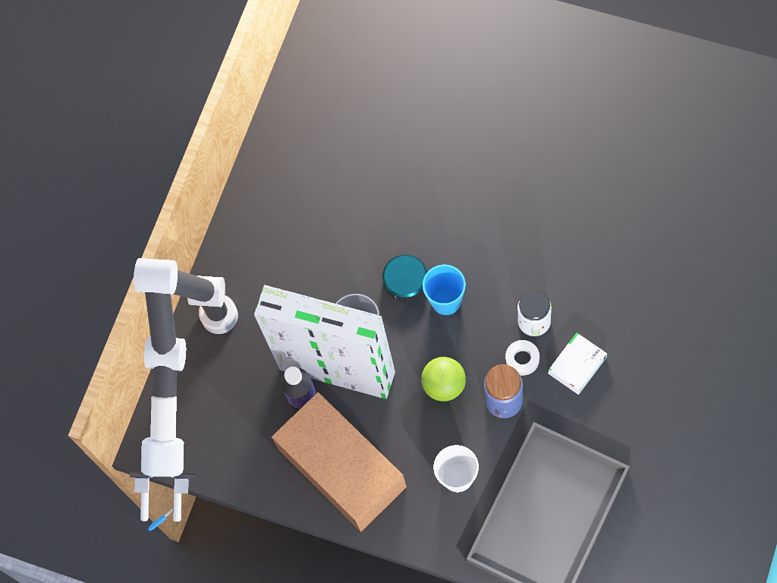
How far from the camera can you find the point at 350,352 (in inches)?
115.94

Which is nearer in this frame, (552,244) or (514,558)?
(514,558)

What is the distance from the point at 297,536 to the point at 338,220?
0.832 m

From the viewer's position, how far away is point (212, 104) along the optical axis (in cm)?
314.1

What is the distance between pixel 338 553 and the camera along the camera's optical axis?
3755 millimetres

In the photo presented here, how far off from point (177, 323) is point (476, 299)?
566mm

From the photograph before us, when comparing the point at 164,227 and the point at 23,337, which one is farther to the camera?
the point at 23,337

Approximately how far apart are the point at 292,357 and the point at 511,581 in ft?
1.823

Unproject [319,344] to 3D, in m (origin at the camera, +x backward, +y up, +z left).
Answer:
(-2.953, -0.091, 0.118)

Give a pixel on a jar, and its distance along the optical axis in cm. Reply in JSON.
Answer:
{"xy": [534, 313], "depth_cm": 309.9}

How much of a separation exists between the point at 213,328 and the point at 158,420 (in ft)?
1.343

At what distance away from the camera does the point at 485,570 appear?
9.992 feet

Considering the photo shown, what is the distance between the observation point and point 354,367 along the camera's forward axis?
302.5cm

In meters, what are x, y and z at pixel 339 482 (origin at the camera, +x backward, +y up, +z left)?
(-3.025, -0.336, 0.086)

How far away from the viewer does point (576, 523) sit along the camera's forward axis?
3065mm

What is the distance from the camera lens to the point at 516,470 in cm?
310.5

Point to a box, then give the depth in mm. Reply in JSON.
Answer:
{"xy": [339, 461], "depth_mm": 3038}

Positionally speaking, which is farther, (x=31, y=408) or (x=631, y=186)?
(x=31, y=408)

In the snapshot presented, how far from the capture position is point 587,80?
3357 mm
